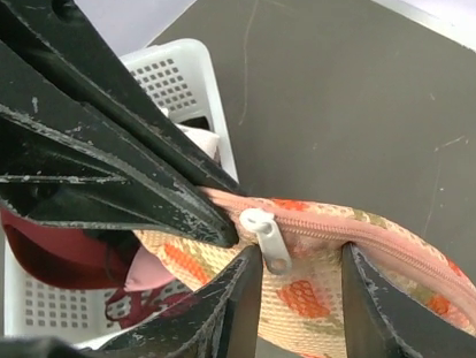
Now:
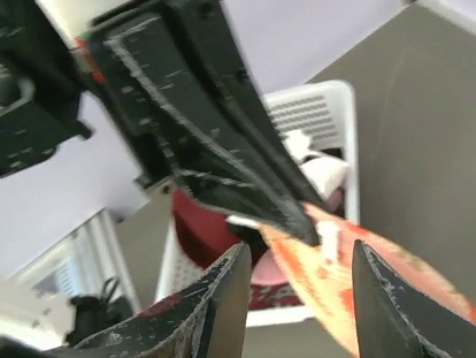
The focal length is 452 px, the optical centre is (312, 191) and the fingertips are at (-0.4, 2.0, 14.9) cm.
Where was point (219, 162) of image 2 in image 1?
[55, 152]
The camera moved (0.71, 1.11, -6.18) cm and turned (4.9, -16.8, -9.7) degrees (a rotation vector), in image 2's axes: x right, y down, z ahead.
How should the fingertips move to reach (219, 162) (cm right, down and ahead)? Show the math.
Same point in image 1: (55, 152)
Lens distortion: small
Without the rotation = (55, 152) rotated by (-4.9, 16.8, 9.7) degrees = (215, 165)
Shift in x = 215 - 219 = -4 px, too small to triangulate
Depth ≈ 22.8 cm
Right of the camera = (x - centre x) · depth / focal length = (219 - 312) · 22.8 / 452 = -4.7 cm
Down from the camera = (y - centre y) · depth / focal length = (162 - 191) · 22.8 / 452 = -1.5 cm
From the fingertips = (right, down, depth) - fingertips = (-4.7, -1.5, 22.8) - (-0.4, 2.0, 14.9) = (-4.3, -3.5, 7.9) cm
Between the fingers? no
